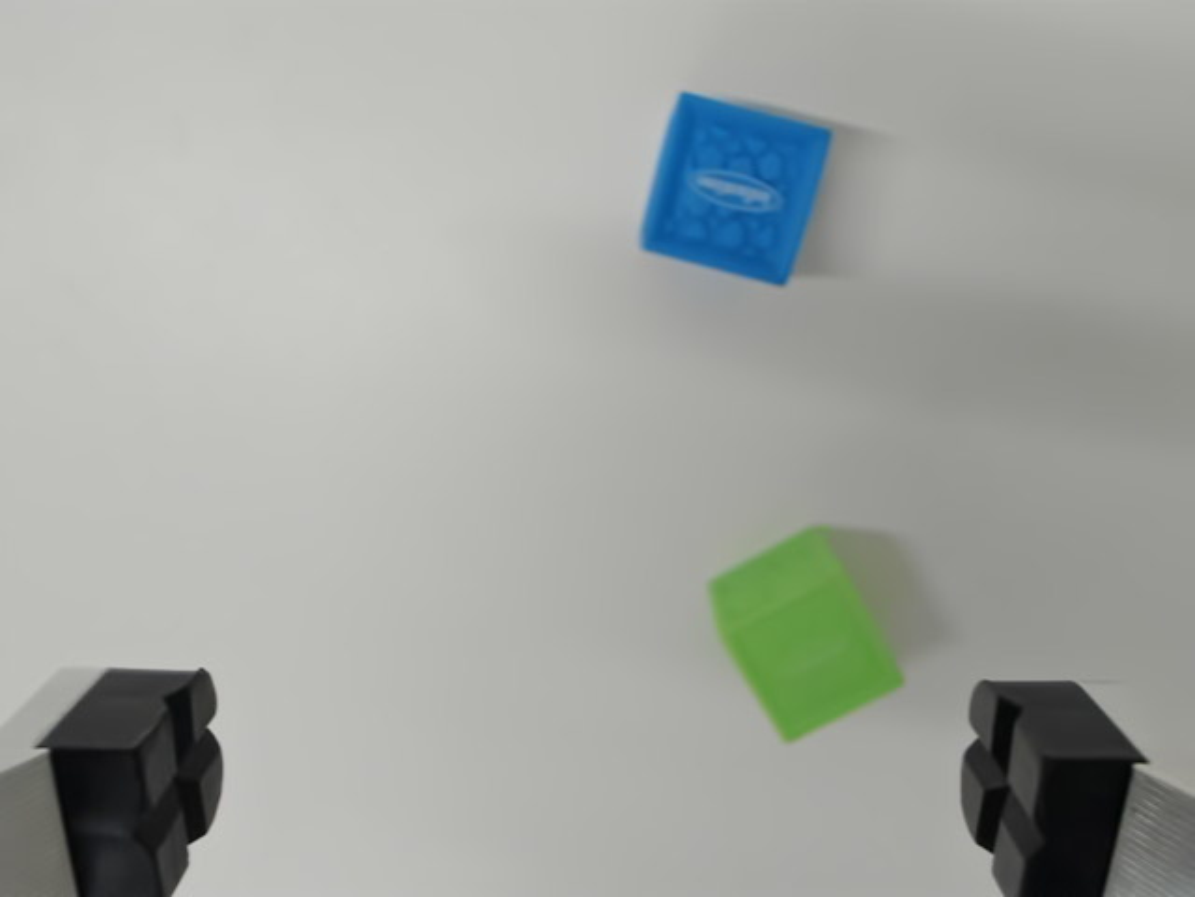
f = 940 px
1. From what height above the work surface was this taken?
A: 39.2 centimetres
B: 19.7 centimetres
A
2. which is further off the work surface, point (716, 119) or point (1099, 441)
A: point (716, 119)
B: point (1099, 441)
A
